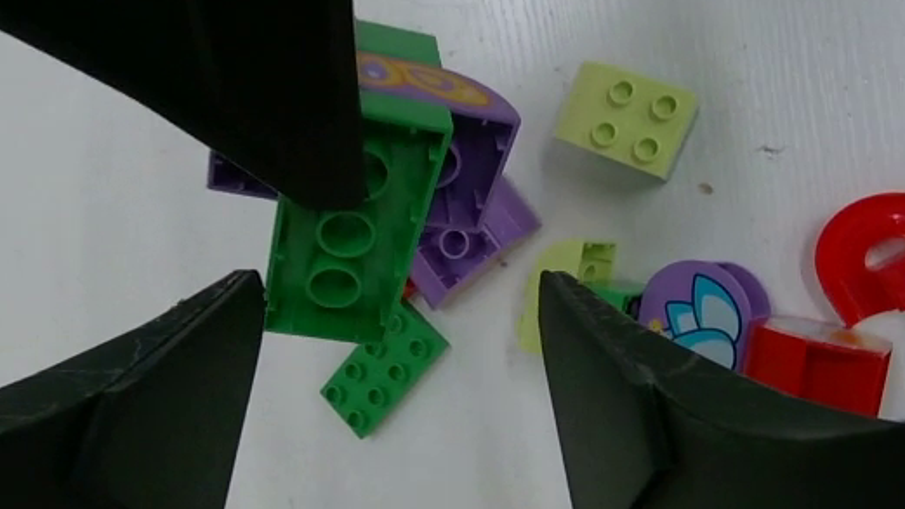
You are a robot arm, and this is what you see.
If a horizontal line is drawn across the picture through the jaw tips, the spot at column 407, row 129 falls above it.
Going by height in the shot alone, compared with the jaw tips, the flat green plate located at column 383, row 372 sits lower.
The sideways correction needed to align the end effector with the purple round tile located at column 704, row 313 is 10 cm to the right.
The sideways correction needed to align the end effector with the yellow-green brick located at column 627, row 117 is 8 cm to the right.
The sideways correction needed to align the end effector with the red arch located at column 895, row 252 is 17 cm to the right.
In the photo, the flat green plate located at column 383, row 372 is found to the left of the gripper.
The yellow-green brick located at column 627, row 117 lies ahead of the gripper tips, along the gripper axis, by 10 cm.
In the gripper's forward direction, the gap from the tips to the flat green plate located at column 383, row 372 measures 6 cm.
